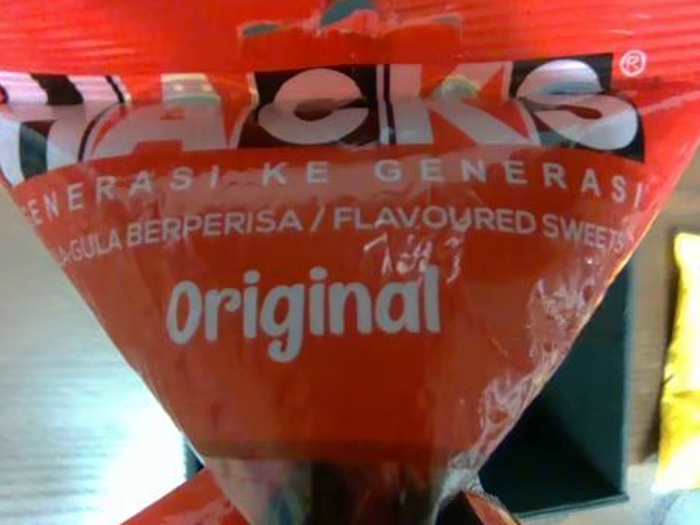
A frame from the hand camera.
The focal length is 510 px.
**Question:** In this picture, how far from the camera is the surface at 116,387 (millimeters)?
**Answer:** 240 millimeters.

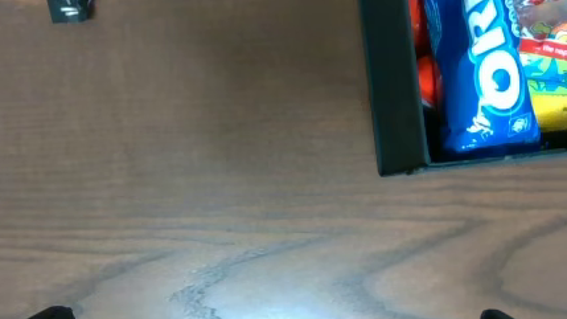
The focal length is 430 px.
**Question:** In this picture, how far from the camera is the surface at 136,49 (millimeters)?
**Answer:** 302 millimeters.

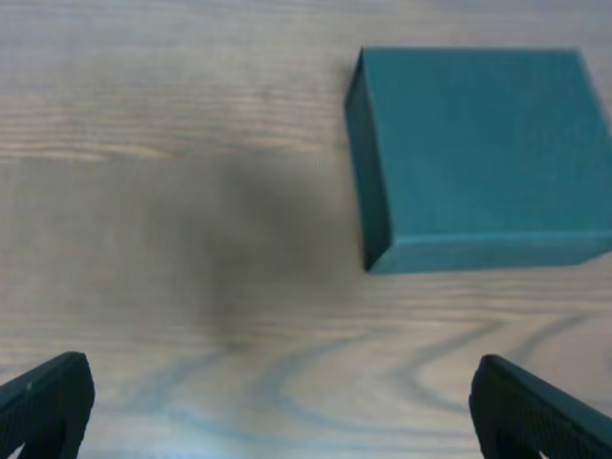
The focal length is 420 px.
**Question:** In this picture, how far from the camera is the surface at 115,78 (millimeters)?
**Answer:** 415 millimeters.

